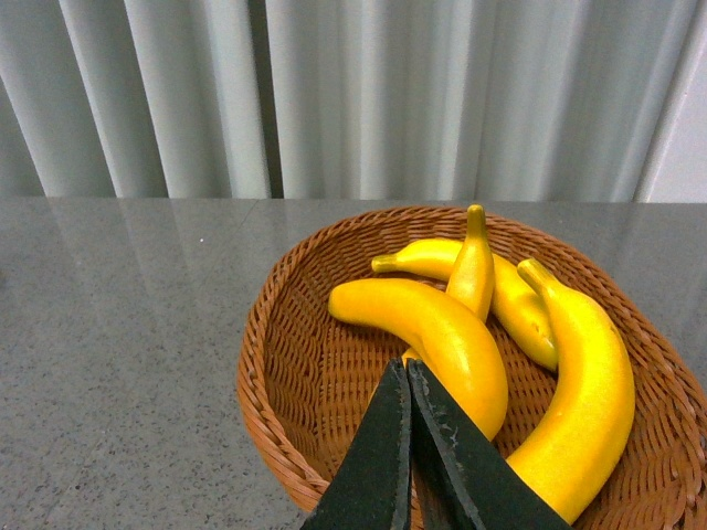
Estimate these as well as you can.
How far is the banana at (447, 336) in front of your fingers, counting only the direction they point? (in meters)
About 0.121m, forward only.
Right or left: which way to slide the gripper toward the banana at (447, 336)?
Right!
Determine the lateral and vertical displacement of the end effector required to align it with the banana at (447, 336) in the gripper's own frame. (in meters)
Go 0.044m to the right and 0.087m down.
